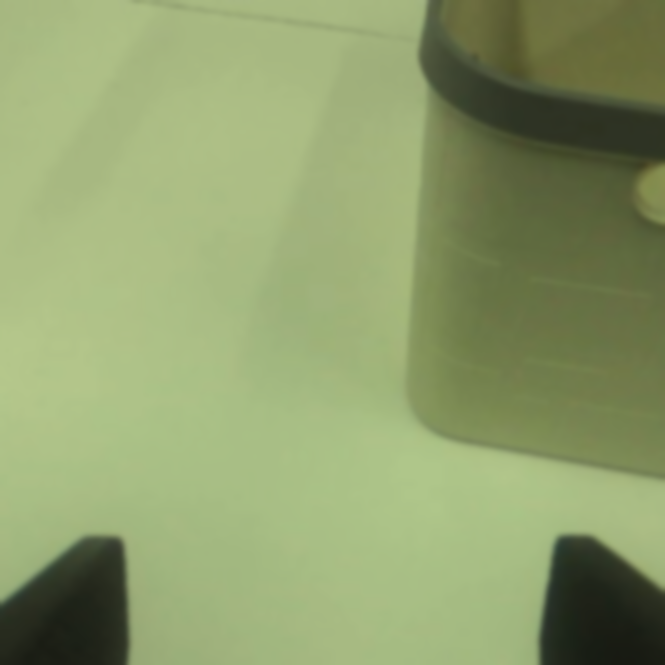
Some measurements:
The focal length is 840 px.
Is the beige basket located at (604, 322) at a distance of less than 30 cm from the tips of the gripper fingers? Yes.
